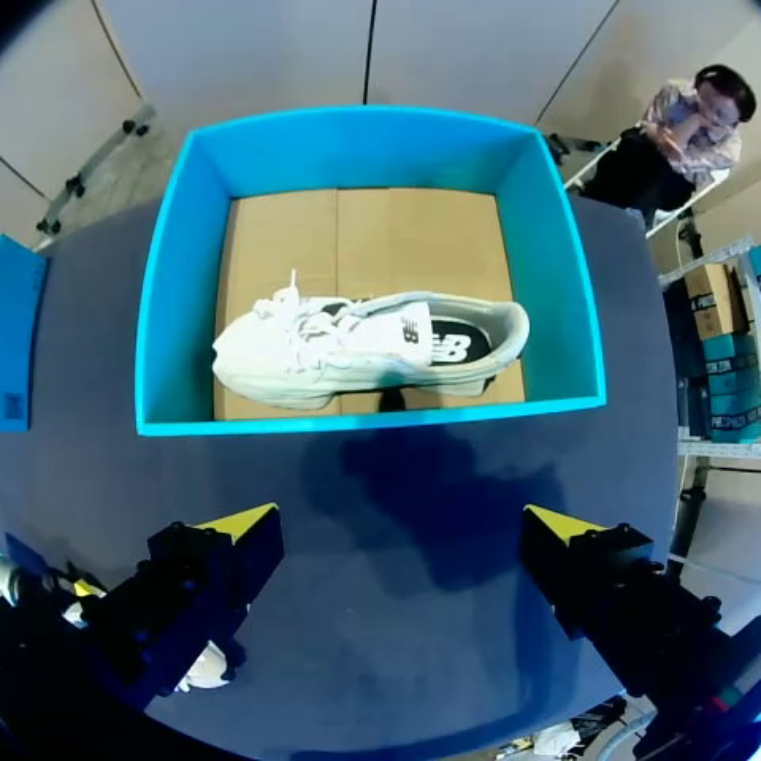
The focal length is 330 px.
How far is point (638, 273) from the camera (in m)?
0.425
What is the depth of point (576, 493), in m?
0.378
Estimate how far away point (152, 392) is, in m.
0.207
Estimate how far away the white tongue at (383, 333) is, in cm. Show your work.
True size ~ 6.3 cm
Opposite edges: (351, 333), (432, 333)
Apparent size = 432 - 351 = 81 px
Depth = focal length * true size / apparent size = 330 * 6.3 / 81 = 25.7 cm
